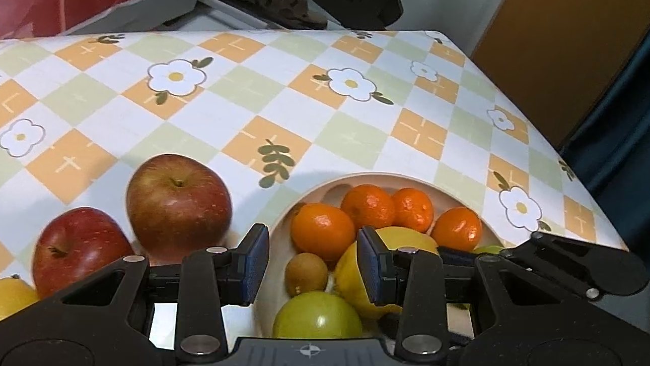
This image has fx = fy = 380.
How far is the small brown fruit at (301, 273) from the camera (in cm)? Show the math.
True span: about 2.7 cm
Opposite edges: (283, 278), (328, 268)
Span in the image = sqrt((328 - 283)^2 + (278 - 268)^2) = 46 px
Distance from the camera = focal length * true span / span in the image = 380 * 2.7 / 46 = 22.3 cm
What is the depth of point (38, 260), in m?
0.14
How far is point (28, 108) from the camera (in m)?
0.26
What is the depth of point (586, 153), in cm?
72.9
